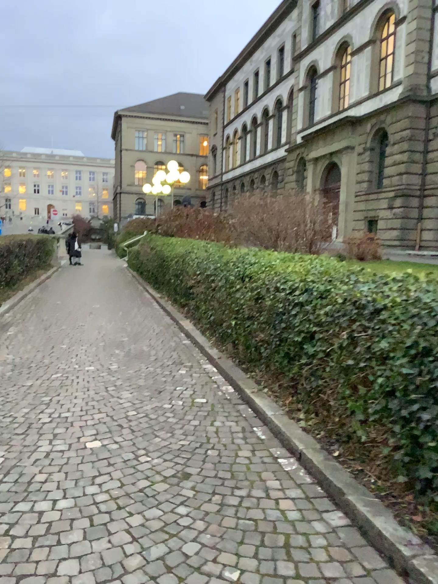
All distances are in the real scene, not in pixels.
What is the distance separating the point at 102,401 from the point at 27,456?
1.08 m

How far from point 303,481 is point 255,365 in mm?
2013

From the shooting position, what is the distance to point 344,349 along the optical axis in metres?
3.42

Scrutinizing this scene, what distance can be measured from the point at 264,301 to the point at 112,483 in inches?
98.4

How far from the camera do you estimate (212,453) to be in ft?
10.7

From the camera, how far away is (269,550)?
7.54 ft

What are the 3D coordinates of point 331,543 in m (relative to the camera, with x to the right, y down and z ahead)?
(0.55, 1.25, 2.35)

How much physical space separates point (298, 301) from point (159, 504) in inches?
87.3

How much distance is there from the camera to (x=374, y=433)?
2.95 metres

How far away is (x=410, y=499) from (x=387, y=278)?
1.75 meters

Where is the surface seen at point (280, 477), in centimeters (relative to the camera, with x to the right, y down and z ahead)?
(39, 118, 297)

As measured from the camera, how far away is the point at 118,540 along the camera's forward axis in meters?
2.34

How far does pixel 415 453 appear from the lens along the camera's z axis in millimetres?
2625

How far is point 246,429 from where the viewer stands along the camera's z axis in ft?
12.2

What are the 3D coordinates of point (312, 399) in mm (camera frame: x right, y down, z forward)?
(736, 885, 3760)

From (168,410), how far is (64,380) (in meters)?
1.37

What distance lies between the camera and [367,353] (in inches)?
124

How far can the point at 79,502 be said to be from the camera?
2.66 meters
